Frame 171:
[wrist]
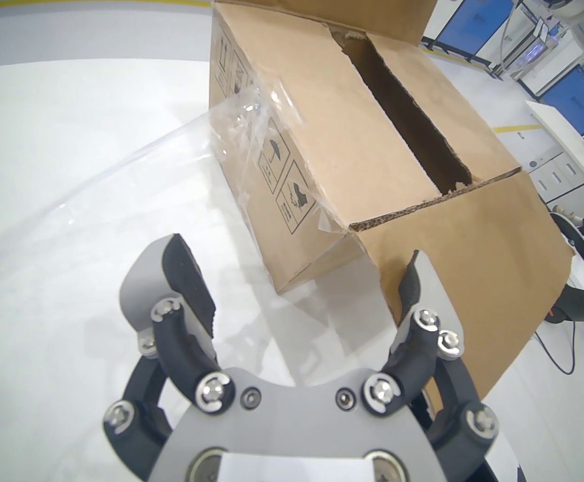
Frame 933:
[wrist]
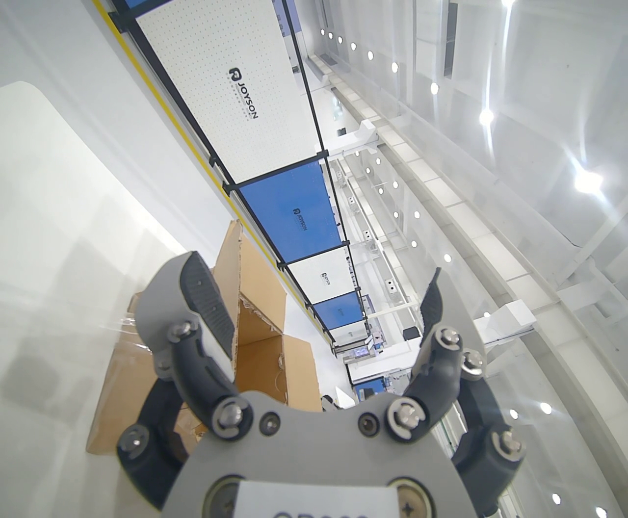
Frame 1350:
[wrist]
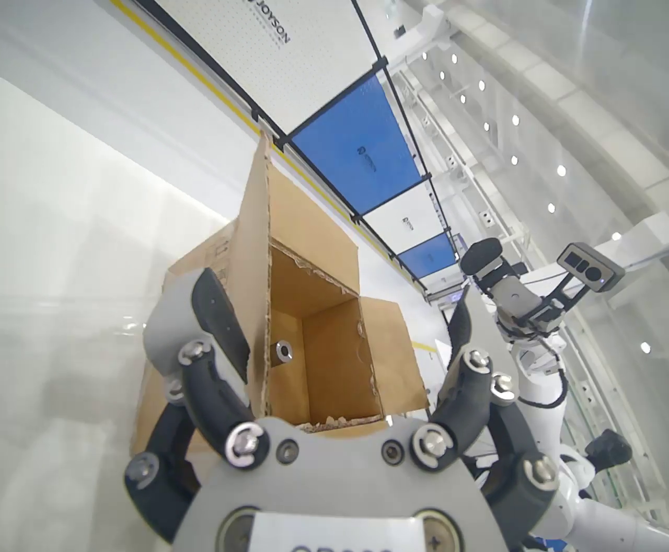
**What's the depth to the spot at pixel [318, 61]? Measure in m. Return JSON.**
{"answer_m": 1.849}

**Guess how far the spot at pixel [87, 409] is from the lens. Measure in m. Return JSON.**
{"answer_m": 0.232}

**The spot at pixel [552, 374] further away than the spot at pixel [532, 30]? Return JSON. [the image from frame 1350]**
{"answer": false}

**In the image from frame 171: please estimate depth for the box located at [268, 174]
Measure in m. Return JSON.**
{"answer_m": 0.186}

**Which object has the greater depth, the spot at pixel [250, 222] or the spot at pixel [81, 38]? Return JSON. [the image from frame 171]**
{"answer": "spot at pixel [81, 38]"}

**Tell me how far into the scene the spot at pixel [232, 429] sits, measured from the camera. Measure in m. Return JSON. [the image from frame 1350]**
{"answer_m": 0.065}

